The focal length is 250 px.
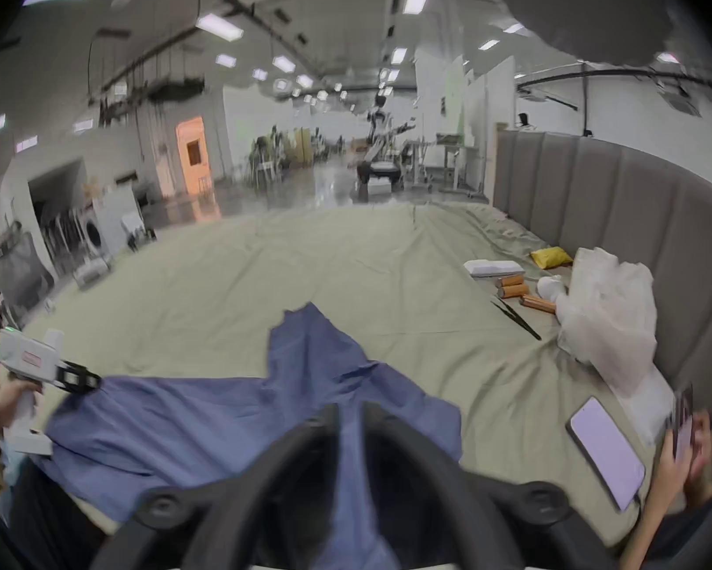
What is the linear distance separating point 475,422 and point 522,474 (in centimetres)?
8.9

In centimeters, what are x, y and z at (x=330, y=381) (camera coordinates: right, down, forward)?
(-3.3, 12.6, 30.9)

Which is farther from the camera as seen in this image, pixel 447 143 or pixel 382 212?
pixel 447 143

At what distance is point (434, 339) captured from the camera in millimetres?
362

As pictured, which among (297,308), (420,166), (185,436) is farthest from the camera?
(420,166)

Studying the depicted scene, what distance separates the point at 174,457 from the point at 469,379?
0.389m

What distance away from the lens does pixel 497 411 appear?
250 millimetres

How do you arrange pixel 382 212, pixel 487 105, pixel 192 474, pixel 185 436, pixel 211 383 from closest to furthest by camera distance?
1. pixel 192 474
2. pixel 185 436
3. pixel 211 383
4. pixel 382 212
5. pixel 487 105

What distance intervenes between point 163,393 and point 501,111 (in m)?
3.292

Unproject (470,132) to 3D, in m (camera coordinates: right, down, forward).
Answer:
(1.650, -2.212, 2.935)

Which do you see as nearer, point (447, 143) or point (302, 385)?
point (302, 385)

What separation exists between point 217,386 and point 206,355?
0.255 feet

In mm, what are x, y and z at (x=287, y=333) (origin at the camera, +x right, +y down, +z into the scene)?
(-110, 77, 386)

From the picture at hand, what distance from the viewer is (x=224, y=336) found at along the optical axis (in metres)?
0.385

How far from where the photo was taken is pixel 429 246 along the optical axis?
2.100 ft

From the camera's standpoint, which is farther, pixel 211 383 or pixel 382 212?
pixel 382 212

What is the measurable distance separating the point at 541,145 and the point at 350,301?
0.761 m

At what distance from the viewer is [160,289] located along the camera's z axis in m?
0.535

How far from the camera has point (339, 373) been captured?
0.318 metres

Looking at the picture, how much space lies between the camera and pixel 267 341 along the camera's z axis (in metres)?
0.374

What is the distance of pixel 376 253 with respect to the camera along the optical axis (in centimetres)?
61.5

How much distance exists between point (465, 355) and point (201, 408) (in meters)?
0.373

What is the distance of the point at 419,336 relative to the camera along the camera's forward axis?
1.215 ft
